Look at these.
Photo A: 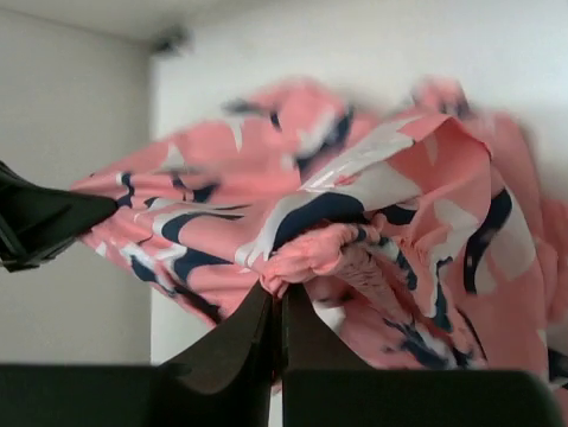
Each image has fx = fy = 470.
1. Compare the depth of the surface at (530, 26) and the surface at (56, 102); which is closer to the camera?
The surface at (530, 26) sits closer.
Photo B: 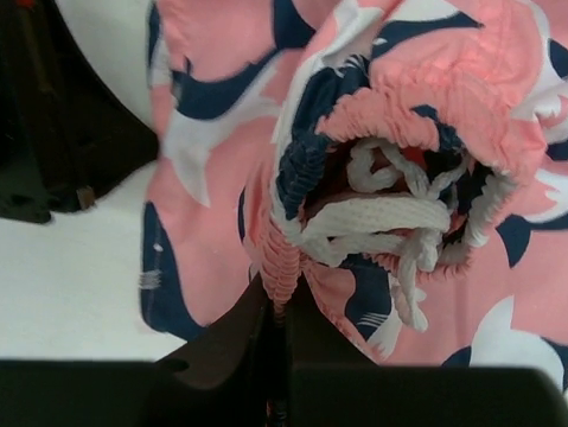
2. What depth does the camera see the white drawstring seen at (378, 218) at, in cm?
Around 10.7 cm.
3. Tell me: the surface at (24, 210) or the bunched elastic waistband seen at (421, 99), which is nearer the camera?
The bunched elastic waistband seen at (421, 99) is closer.
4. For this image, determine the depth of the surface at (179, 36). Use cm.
Depth: 23.5 cm.
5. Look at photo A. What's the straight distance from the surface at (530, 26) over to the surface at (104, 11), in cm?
That's roughly 55.6 cm.
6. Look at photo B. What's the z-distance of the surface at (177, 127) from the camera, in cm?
Close to 25.7 cm.
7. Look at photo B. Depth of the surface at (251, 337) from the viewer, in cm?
Roughly 9.0 cm.
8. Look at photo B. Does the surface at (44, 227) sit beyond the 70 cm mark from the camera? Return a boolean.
false
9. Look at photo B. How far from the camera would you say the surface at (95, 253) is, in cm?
The depth is 30.0 cm.
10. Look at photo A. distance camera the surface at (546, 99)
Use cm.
Roughly 34.1 cm from the viewpoint.
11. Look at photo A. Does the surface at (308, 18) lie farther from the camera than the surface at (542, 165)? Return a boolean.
true
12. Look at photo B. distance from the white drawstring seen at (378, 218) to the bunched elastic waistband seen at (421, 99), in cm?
It's about 2.9 cm.
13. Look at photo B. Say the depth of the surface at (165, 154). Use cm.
About 26.8 cm from the camera.
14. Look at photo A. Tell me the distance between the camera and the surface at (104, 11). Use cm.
That's 66.1 cm.
